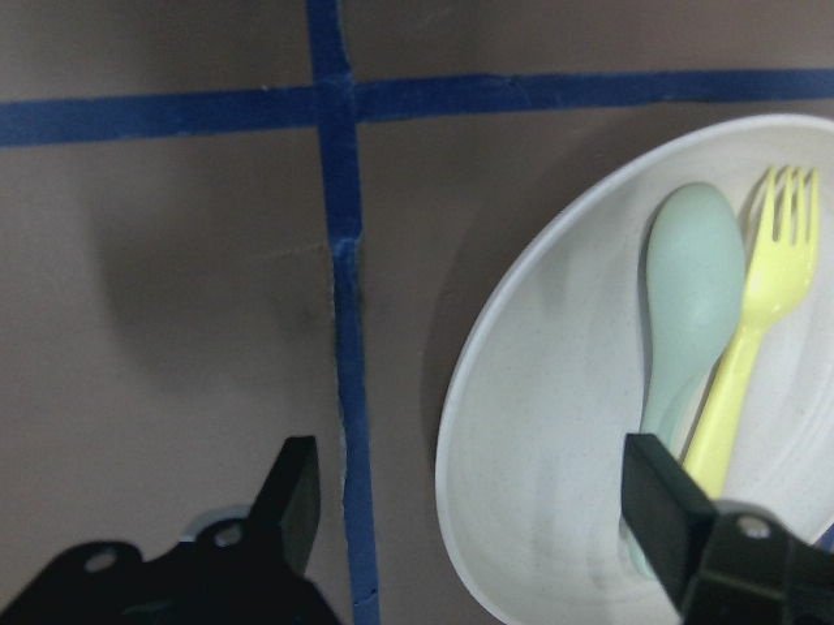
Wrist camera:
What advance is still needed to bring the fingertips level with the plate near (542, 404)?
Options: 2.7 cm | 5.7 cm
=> 5.7 cm
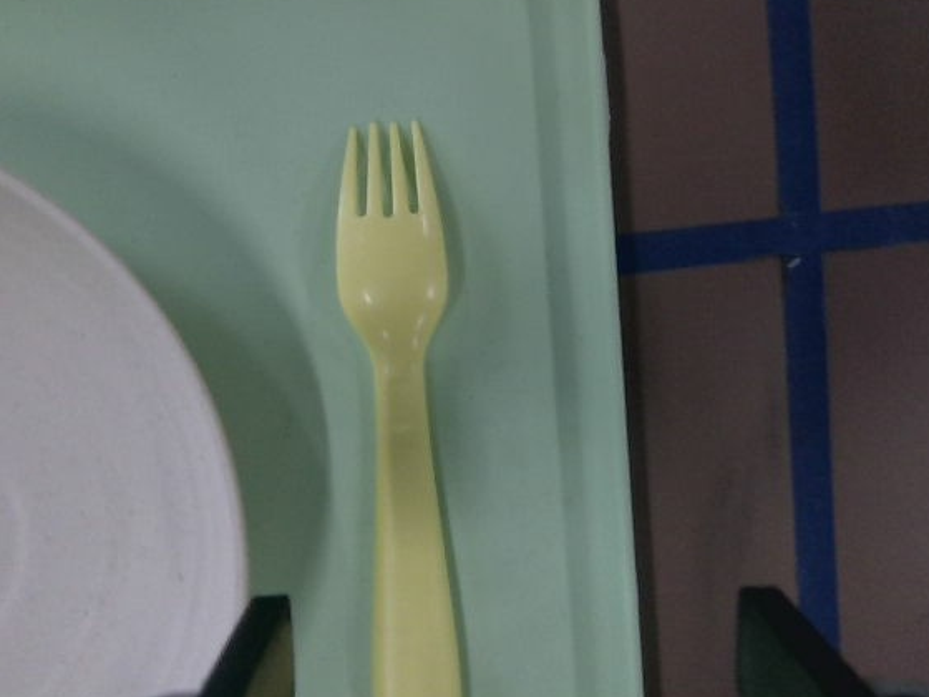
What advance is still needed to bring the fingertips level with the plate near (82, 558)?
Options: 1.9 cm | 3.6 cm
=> 3.6 cm
